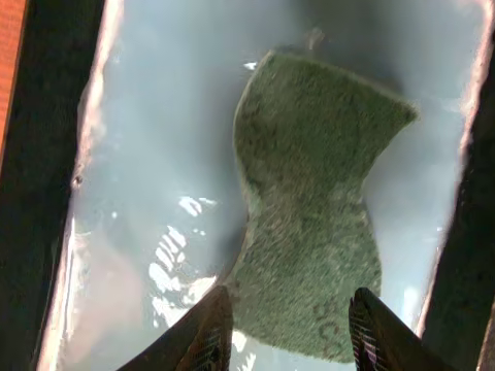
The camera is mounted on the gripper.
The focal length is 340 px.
From where the fingers are now, what move reaches the green scouring sponge near <309, 186>? Give all three directions.
Answer: You'd move 0.008 m right, 0.013 m up and 0.050 m forward.
Along the line the hand is pointing, how far ahead of the fingertips does the teal rectangular tray near <0, 207> lie?
Answer: 0.025 m in the pointing direction.
Would you say the teal rectangular tray near <0, 207> is left or right of the gripper?
Answer: Left for the teal rectangular tray near <0, 207>.
